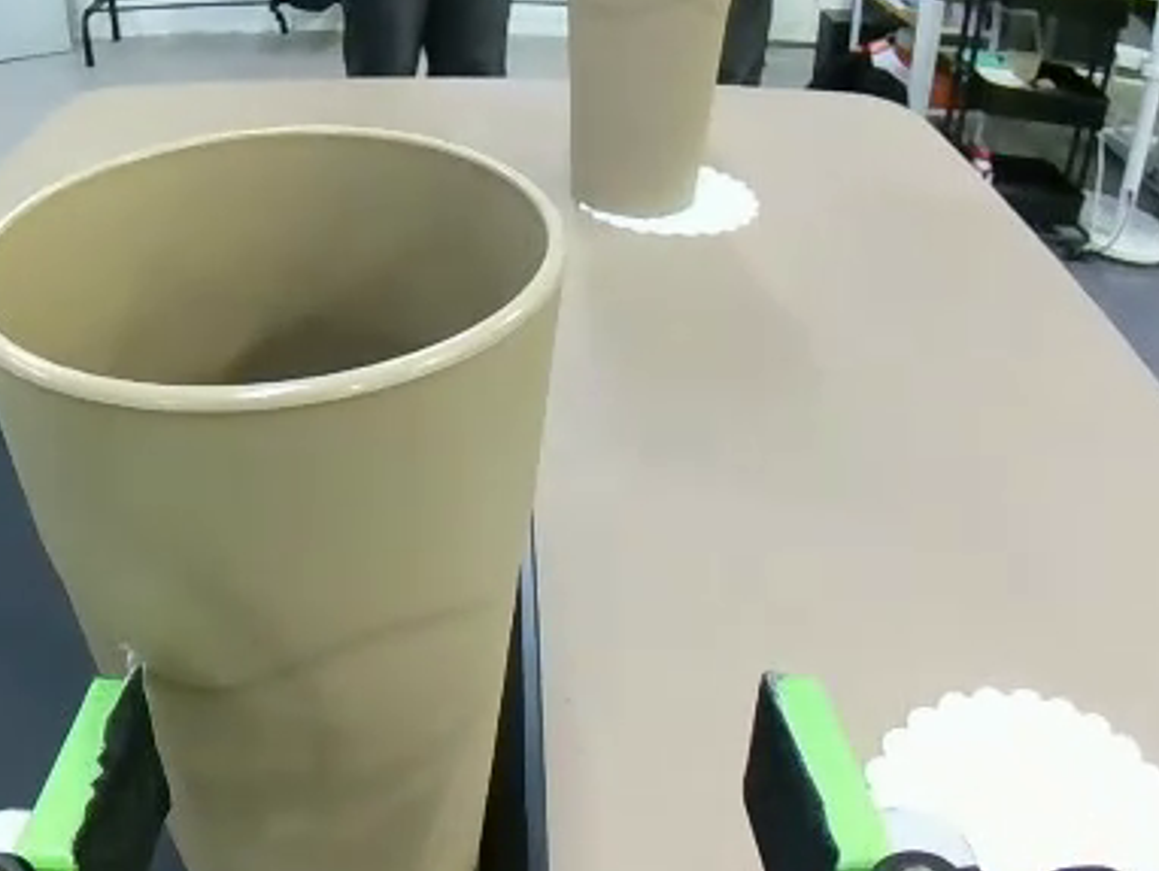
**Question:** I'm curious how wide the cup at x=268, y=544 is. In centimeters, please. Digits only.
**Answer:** 7.1

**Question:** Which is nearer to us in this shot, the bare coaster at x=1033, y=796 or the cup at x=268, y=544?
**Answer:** cup

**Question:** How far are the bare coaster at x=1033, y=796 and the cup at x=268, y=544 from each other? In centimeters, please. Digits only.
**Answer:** 22.9

